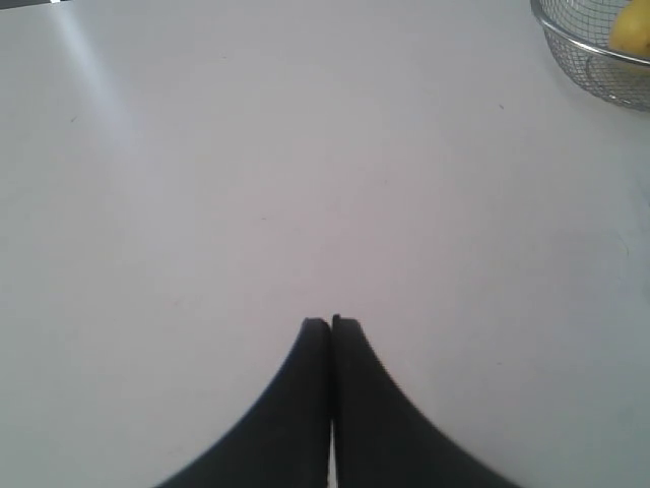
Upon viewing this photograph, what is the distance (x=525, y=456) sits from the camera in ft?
0.678

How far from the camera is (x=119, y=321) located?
0.918ft

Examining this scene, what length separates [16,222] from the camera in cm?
35.3

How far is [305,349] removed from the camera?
0.098 meters

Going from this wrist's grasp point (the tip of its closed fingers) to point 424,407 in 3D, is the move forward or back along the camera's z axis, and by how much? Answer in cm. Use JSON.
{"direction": "forward", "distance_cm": 10.6}

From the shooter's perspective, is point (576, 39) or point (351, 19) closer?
point (576, 39)

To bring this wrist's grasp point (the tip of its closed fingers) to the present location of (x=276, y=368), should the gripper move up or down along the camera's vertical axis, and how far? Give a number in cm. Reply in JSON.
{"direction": "down", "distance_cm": 4.1}

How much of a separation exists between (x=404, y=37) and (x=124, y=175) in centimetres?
29.9

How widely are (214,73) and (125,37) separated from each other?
0.162m

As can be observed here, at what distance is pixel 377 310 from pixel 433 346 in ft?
0.113

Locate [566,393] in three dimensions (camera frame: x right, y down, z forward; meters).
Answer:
(0.107, 0.077, 0.224)

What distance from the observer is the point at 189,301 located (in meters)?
0.285

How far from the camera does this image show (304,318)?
0.268 m

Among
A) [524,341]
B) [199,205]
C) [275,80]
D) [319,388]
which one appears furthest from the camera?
[275,80]

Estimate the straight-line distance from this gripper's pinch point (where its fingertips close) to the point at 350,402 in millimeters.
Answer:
39

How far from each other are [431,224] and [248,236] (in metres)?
0.115

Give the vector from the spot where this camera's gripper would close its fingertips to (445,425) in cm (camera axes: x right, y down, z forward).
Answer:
(5.1, 5.7, 10.0)

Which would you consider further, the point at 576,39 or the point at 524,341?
the point at 576,39

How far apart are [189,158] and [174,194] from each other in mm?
44

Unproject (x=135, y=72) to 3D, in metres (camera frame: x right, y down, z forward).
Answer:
(-0.189, -0.149, 0.506)

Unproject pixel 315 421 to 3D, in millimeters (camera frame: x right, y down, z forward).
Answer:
(-1, 30, 75)

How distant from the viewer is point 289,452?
66mm

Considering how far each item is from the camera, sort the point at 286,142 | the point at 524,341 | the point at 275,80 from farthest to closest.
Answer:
1. the point at 275,80
2. the point at 286,142
3. the point at 524,341

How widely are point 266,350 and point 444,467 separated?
7.94 inches

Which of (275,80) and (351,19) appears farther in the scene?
(351,19)

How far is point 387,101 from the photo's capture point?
41.7 cm

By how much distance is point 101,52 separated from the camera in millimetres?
551
